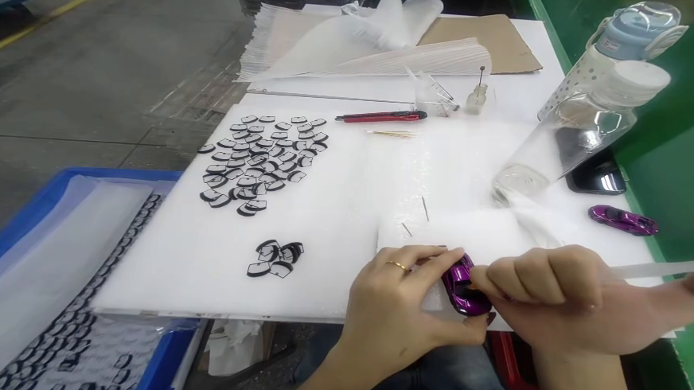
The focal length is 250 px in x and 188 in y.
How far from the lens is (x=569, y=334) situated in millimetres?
114

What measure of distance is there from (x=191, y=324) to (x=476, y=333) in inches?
15.02

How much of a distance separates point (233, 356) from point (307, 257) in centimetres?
68.3

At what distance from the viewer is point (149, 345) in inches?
18.79

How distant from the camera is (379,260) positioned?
200 mm

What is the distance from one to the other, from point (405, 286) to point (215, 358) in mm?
813

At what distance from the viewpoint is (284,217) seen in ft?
1.043

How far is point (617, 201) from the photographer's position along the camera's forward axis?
263 mm

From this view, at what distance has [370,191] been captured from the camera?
1.061ft

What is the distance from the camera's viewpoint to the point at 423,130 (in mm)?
382

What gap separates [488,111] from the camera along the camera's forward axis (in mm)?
398

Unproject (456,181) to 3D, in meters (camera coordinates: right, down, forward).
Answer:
(0.143, -0.023, 0.311)

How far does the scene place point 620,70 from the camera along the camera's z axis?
0.149 m

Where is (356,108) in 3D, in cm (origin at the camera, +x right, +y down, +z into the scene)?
(2.1, -18.2, 43.7)

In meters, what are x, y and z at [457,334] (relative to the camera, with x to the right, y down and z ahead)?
(0.073, 0.126, 0.147)
